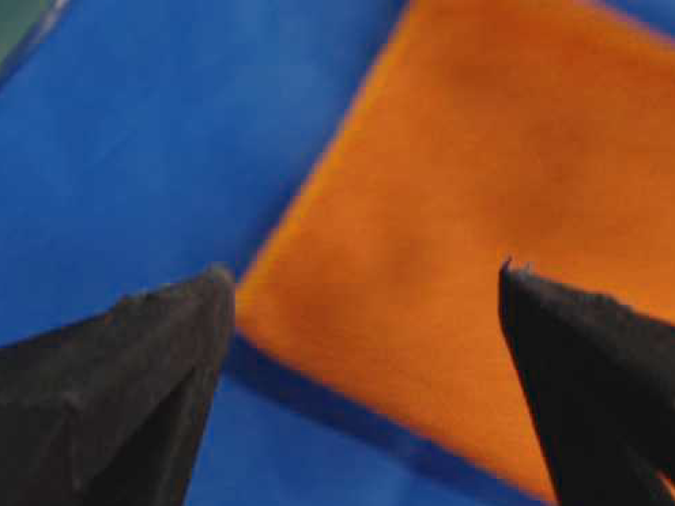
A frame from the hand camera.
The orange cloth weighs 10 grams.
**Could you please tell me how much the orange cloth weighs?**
10 grams

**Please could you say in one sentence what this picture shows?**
It shows a blurry close-up of an orange cloth lying on a blue surface, with the two dark fingers of a gripper in the foreground.

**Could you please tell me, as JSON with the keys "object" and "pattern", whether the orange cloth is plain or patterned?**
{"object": "orange cloth", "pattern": "plain"}

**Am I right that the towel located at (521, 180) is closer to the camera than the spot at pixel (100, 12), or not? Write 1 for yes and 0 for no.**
1

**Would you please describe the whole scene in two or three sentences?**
A flat piece of orange fabric with a visible corner lies on a blue surface. Two dark gripper fingers reach in from the lower left and lower right, and a small greenish area shows at the top left. The image is rather blurry.

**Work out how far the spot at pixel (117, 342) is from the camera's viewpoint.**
Somewhere near 11.5 cm.

